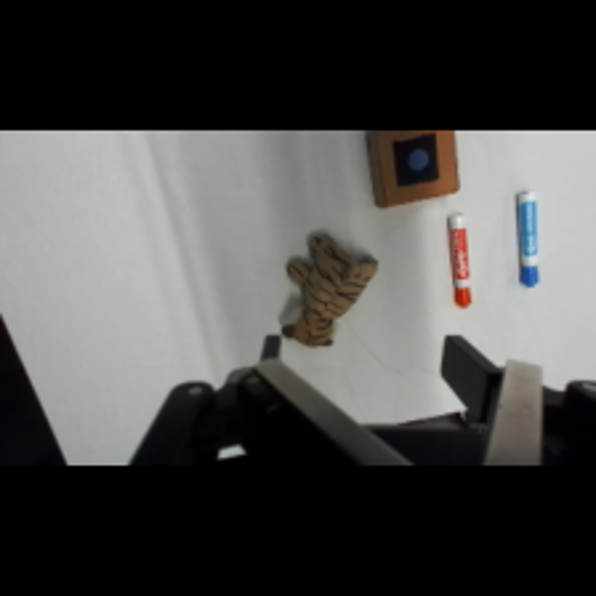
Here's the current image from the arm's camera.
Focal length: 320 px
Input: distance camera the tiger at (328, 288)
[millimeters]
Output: 418
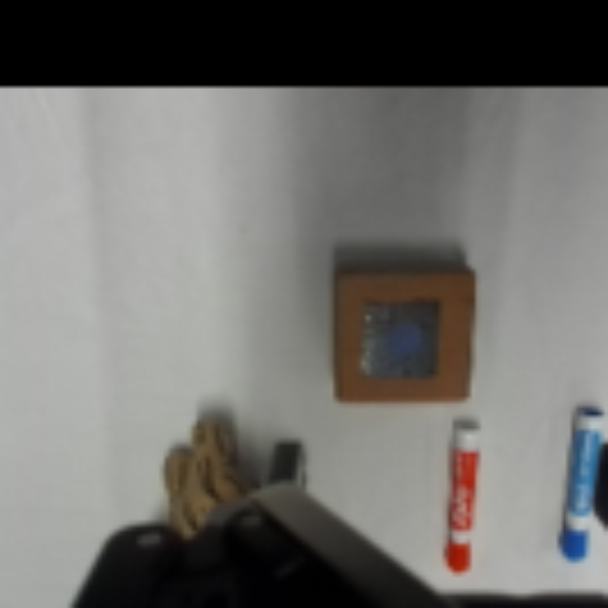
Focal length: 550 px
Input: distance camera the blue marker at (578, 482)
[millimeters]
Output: 393
